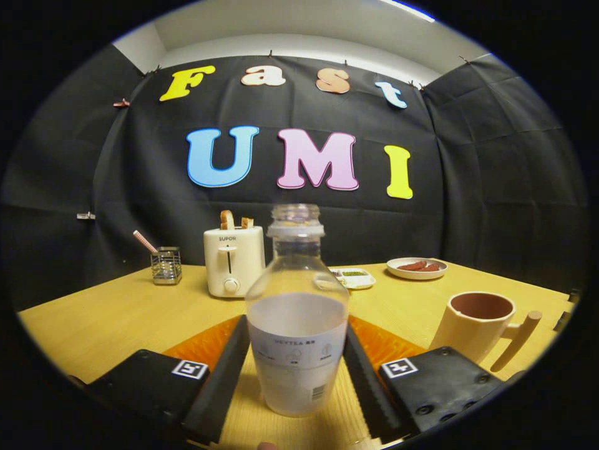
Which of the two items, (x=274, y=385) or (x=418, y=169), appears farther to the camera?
(x=418, y=169)

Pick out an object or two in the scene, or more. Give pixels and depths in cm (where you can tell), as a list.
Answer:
- small wire-and-glass holder [166,265]
- pink-striped stick [145,242]: 39.4 cm
- small white rectangular dish [355,277]: 48.6 cm
- cream toaster [233,261]: 36.9 cm
- yellow wooden tabletop [98,319]
- clear plastic bottle [297,319]

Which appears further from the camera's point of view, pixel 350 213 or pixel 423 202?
pixel 423 202

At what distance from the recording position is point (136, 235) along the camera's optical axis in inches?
14.72

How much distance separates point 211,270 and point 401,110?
128.5cm

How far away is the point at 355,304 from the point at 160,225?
73.6 centimetres

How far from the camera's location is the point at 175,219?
0.673 metres

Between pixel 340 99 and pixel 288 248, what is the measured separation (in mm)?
1053

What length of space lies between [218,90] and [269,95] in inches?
10.11

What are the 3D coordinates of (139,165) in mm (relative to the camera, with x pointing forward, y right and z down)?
(638, -681, -303)

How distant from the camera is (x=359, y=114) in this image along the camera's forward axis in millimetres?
842

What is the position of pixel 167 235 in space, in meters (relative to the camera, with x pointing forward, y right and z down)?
(0.665, -0.504, 0.042)

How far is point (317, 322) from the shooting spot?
9.6 cm

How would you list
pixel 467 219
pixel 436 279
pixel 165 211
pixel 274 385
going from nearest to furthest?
pixel 274 385, pixel 436 279, pixel 165 211, pixel 467 219

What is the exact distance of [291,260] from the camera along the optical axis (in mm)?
116

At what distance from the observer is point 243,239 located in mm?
376

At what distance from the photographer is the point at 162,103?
2.155 ft

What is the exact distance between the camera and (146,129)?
641 millimetres
